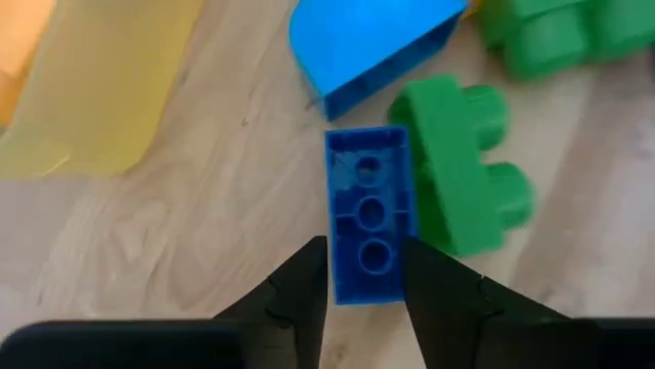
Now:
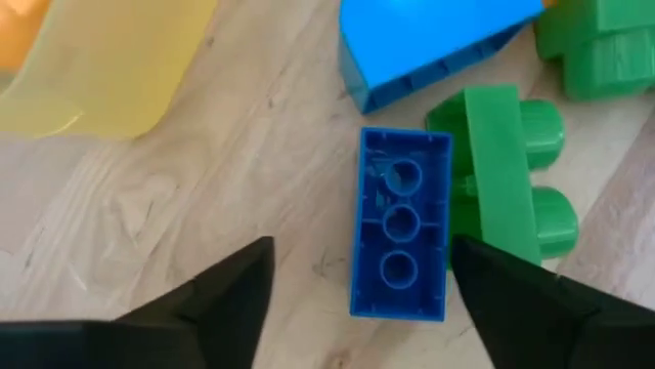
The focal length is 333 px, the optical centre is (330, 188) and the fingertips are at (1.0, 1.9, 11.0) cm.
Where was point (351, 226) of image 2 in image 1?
[328, 223]
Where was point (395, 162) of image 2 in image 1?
[359, 158]
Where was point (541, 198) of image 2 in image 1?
[499, 173]
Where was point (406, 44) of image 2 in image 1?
[352, 51]
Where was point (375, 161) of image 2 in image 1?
[341, 160]
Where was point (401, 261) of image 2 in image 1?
[377, 249]
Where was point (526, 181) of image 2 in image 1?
[477, 161]
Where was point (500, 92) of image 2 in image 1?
[441, 83]
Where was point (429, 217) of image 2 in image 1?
[397, 204]
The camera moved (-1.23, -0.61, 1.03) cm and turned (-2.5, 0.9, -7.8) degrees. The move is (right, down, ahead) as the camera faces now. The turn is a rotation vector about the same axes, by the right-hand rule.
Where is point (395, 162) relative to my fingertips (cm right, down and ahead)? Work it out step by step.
Same point in image 1: (359, 158)
Lens distortion: small
Corrected for the turn = (359, 158) rotated by (2.5, -0.9, 7.8) degrees = (359, 147)
Disparity in x = 359 - 395 = -36 px
Pixels from centre = 359 - 330 = 29 px
Depth = (focal length · move right - pixels from centre · move ahead) / disparity = (333 · (-1.23) - 29 · 1.03) / (-36) = (-409.59 - 29.87) / (-36) = -439.46 / (-36) = 12.2 cm
Right of the camera = (x - centre x) · depth / focal length = (395 - 330) · 12.2 / 333 = 2.4 cm
Down from the camera = (y - centre y) · depth / focal length = (162 - 188) · 12.2 / 333 = -1.0 cm
Offset = (right, down, depth) - fingertips = (2.4, -1.0, 12.2) - (1.0, 1.9, 11.0) = (1.4, -2.9, 1.2) cm
Between the fingers? no
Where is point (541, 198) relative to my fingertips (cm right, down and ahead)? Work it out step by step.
Same point in image 1: (499, 173)
Lens distortion: small
Corrected for the turn = (499, 173) rotated by (2.5, -0.9, 7.8) degrees = (494, 181)
Disparity in x = 494 - 541 = -47 px
Pixels from centre = 494 - 330 = 164 px
Depth = (focal length · move right - pixels from centre · move ahead) / disparity = (333 · (-1.23) - 164 · 1.03) / (-47) = (-409.59 - 168.92) / (-47) = -578.51 / (-47) = 12.3 cm
Right of the camera = (x - centre x) · depth / focal length = (541 - 330) · 12.3 / 333 = 7.8 cm
Down from the camera = (y - centre y) · depth / focal length = (198 - 188) · 12.3 / 333 = 0.4 cm
Offset = (right, down, depth) - fingertips = (7.8, 0.4, 12.3) - (1.0, 1.9, 11.0) = (6.8, -1.5, 1.3) cm
Between the fingers? no
